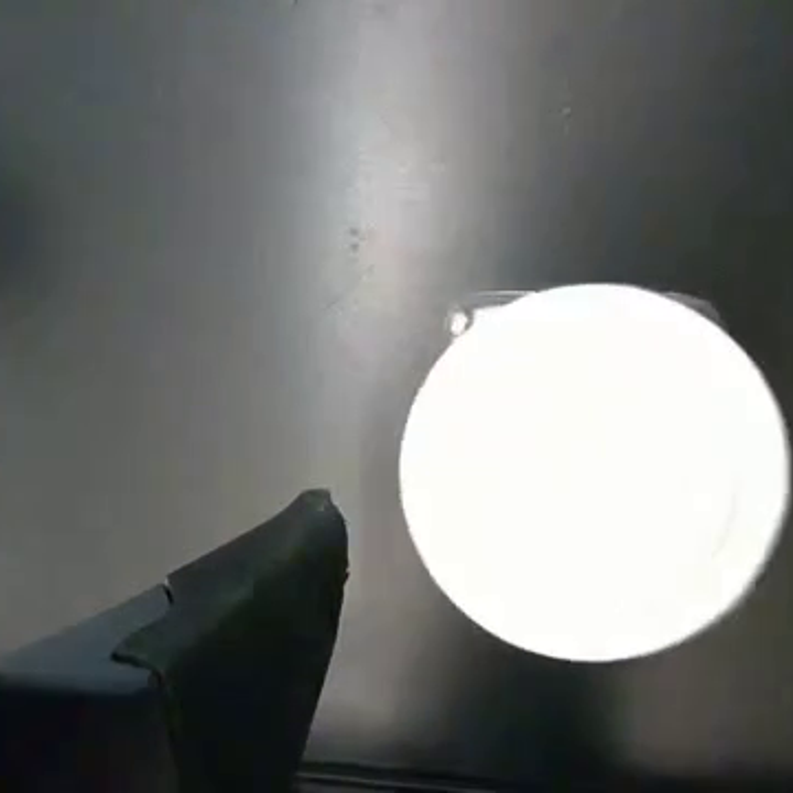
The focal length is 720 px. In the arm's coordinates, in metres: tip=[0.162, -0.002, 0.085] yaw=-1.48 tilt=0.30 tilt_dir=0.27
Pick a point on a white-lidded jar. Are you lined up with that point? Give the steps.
White-lidded jar: pixel (593, 468)
Where the gripper would land: (572, 527)
Offset right in the image ≈ 0.001 m
Offset up in the image ≈ 0.013 m
Image right, in the arm's axes = (cos(yaw), sin(yaw)) = (cos(-1.48), sin(-1.48)) = (0.091, -0.996)
Image up, in the arm's axes = (-sin(yaw), cos(yaw)) = (0.996, 0.091)
Move = offset right * image right + offset up * image up = 0.001 * (0.091, -0.996) + 0.013 * (0.996, 0.091) = (0.013, 0.000) m
Goal = tip + move = (0.162, -0.002) + (0.013, 0.000) = (0.175, -0.002) m
Length of the move = sqrt(0.013^2 + 0.000^2) = 0.013 m
Lined up (within 0.02 m)? 0.013 < 0.02, so yes
